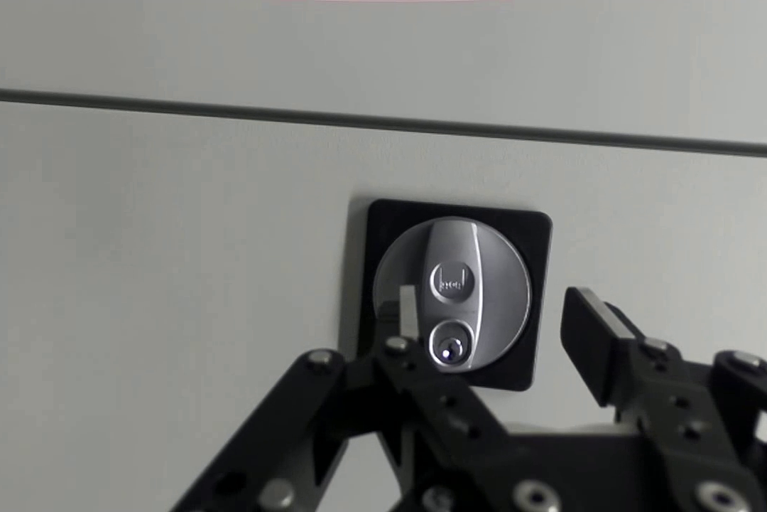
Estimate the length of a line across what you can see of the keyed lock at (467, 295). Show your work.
True size ≈ 8.5 cm
Opposite edges: (362, 287), (541, 302)
Apparent size = √((541 - 362)² + (302 - 287)²) = 180 px
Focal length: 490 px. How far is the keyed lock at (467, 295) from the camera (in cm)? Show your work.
Distance = focal length × true size / apparent size = 490 × 8.5 / 180 = 23.1 cm
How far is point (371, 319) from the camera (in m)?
0.237
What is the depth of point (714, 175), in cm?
22.4
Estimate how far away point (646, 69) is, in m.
0.224
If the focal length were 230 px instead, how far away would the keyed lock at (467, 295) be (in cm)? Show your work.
Distance = focal length × true size / apparent size = 230 × 8.5 / 180 = 10.9 cm
